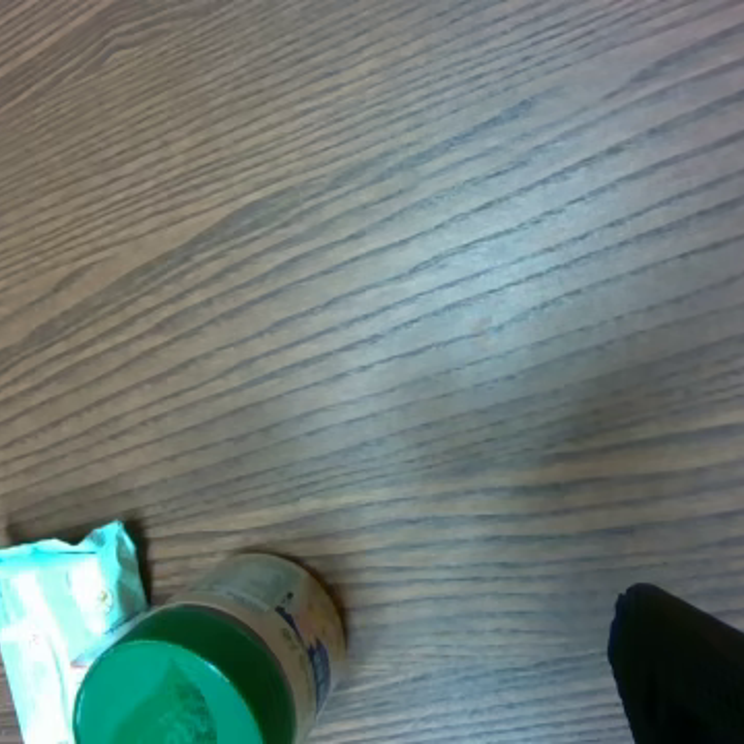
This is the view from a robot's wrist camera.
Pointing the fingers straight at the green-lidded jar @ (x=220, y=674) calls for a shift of 0.02 m to the left and 0.09 m down.
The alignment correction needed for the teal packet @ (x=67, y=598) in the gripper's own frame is 0.09 m to the left and 0.13 m down.
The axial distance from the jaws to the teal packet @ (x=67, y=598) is 0.14 m.
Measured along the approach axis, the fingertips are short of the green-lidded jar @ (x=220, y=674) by 0.06 m.
